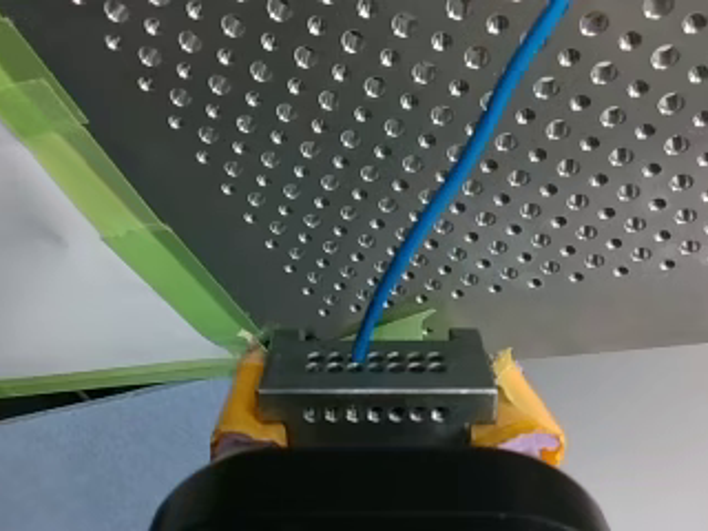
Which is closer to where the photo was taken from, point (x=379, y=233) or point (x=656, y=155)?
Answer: point (x=656, y=155)
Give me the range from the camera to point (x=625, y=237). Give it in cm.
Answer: about 29.9 cm
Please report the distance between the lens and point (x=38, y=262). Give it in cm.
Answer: about 39.7 cm
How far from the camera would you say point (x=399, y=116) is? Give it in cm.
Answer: about 26.8 cm
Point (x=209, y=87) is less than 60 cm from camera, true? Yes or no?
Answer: yes
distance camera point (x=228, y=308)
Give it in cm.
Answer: about 40.1 cm
